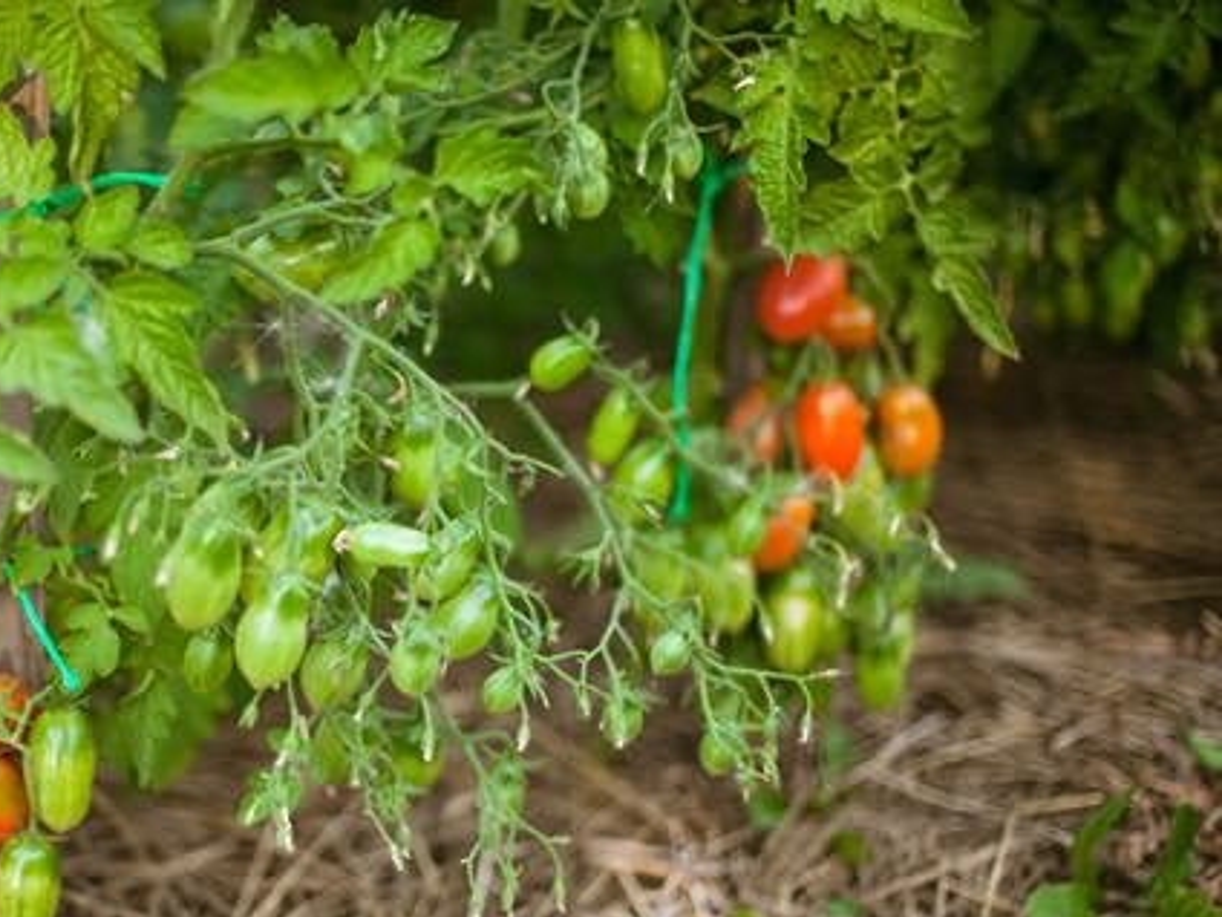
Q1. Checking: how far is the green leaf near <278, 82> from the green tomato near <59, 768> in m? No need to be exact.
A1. Roughly 0.3 m.

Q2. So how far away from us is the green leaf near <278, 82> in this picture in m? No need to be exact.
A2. Roughly 1.0 m.

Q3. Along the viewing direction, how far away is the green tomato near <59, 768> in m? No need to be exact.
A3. Roughly 1.1 m.

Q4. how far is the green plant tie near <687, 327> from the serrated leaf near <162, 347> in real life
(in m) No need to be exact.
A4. Roughly 0.4 m.

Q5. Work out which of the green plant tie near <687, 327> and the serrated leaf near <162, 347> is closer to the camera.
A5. The serrated leaf.

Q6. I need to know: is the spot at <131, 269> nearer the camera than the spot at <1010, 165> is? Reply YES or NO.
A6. YES.

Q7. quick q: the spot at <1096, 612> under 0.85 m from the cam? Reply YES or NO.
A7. NO.

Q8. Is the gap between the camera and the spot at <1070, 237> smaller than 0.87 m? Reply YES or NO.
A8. NO.

